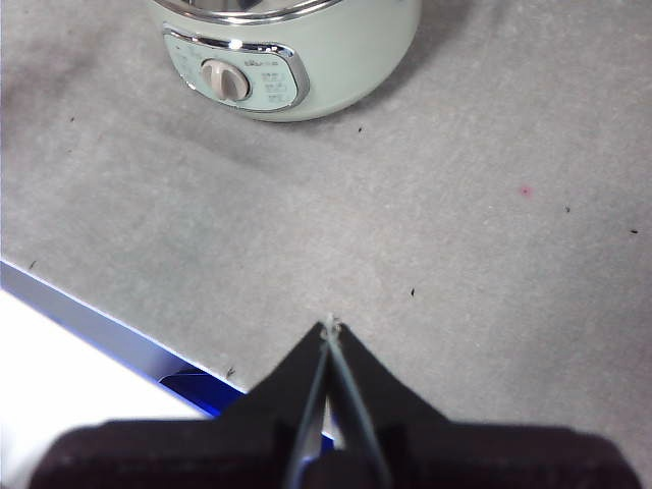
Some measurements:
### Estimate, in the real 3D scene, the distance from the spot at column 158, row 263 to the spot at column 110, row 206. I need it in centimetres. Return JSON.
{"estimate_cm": 8.0}

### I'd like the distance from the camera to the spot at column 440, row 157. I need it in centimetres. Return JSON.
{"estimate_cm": 41.8}

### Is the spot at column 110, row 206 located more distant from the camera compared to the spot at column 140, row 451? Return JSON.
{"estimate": true}

